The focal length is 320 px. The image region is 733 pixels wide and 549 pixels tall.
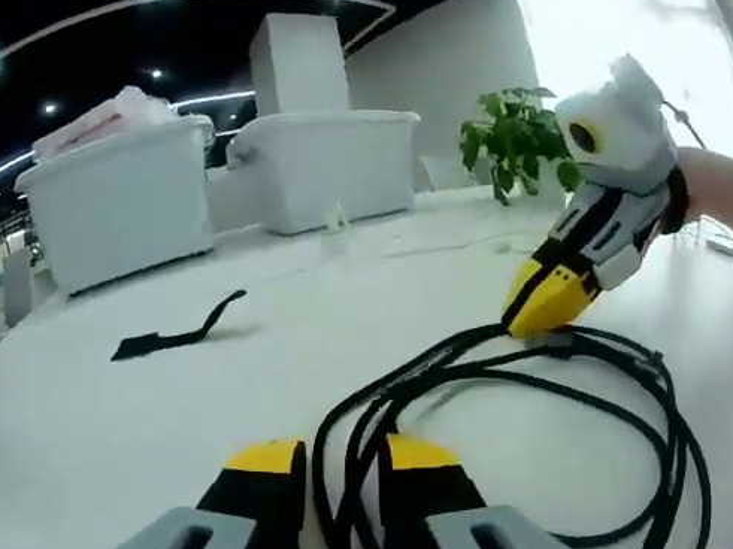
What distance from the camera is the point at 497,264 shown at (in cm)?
32.5

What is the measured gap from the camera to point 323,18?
7.767 ft

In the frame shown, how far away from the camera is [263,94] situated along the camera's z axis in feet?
8.607

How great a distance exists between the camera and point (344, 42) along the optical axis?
331.1 centimetres

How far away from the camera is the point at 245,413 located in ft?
0.481

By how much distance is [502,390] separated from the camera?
0.146 metres

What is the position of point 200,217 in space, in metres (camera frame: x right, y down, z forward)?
(-0.318, -0.114, 0.543)

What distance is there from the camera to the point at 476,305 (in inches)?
9.55

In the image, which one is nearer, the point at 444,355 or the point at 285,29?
the point at 444,355

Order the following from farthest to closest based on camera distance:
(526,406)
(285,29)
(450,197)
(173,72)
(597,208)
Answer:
(173,72)
(285,29)
(450,197)
(597,208)
(526,406)

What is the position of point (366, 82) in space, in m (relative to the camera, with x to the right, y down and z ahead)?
(0.041, -2.481, 3.539)

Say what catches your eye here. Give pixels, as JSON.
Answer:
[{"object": "coiled cable", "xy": [527, 413]}]

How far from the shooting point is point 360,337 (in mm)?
215

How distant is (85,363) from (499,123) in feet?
2.922

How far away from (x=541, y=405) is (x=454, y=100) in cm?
307.6

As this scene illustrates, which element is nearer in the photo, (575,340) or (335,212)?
(575,340)

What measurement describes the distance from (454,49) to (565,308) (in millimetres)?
3123

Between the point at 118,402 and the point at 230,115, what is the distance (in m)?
5.404
